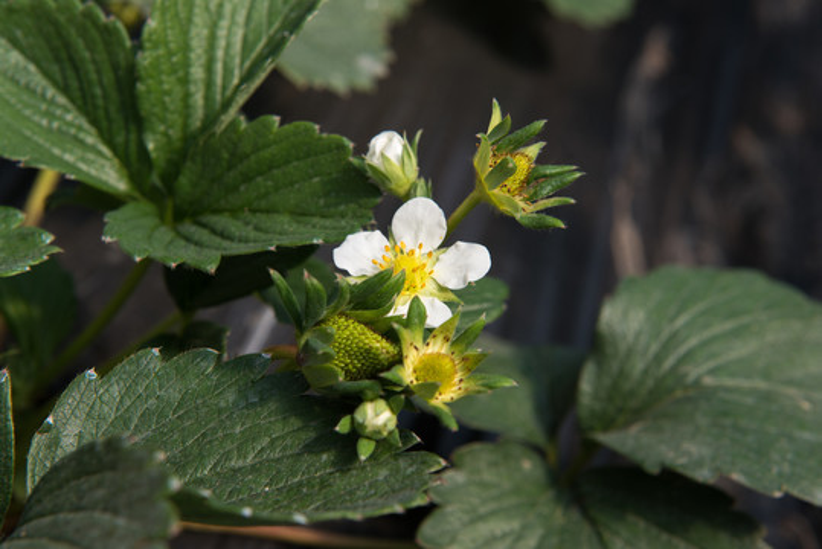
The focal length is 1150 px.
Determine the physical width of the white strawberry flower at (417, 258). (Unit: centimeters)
2.6

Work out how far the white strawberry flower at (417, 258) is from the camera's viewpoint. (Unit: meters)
0.214

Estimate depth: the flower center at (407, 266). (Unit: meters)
0.213

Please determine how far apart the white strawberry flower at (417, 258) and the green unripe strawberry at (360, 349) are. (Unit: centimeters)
2.4

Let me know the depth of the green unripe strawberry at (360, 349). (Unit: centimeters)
19.8

